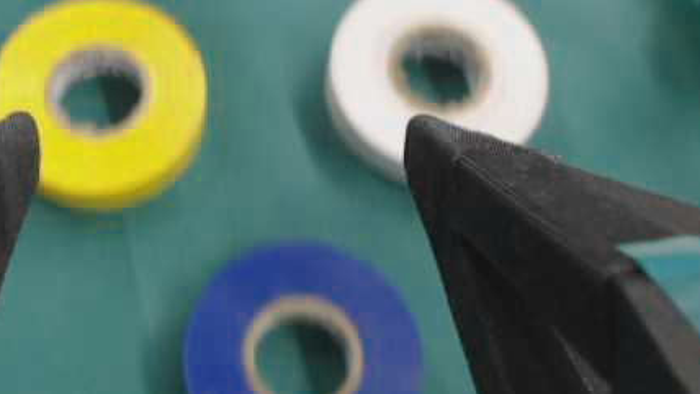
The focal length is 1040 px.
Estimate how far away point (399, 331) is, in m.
0.330
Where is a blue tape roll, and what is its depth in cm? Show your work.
Position in the image: (316, 283)
Endpoints: (185, 345), (419, 345)
Size in pixels = 419 - 185 = 234 px
Actual size ≈ 7.4 cm
Depth = focal length × actual size / size in pixels = 1040 × 7.4 / 234 = 32.9 cm
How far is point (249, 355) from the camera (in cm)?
32.7
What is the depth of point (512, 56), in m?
0.370
